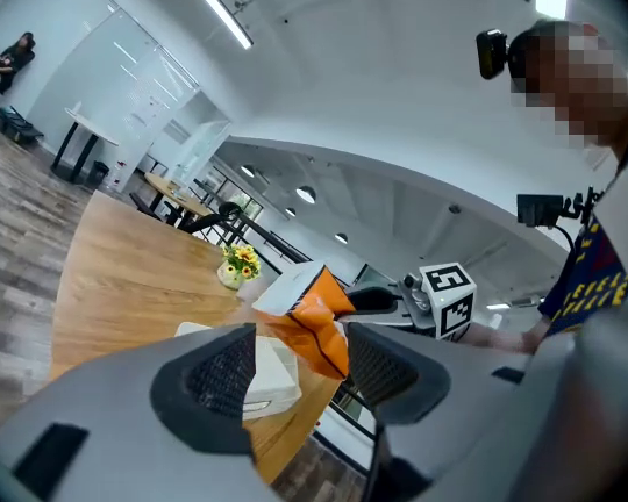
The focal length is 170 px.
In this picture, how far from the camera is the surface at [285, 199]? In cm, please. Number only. 568.4
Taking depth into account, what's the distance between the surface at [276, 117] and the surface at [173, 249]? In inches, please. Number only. 118.2
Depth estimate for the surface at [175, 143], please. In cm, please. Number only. 363.9
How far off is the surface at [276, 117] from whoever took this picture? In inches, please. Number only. 99.0
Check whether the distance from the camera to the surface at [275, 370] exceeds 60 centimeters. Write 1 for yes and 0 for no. 0
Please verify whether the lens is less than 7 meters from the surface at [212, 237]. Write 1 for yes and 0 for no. 1
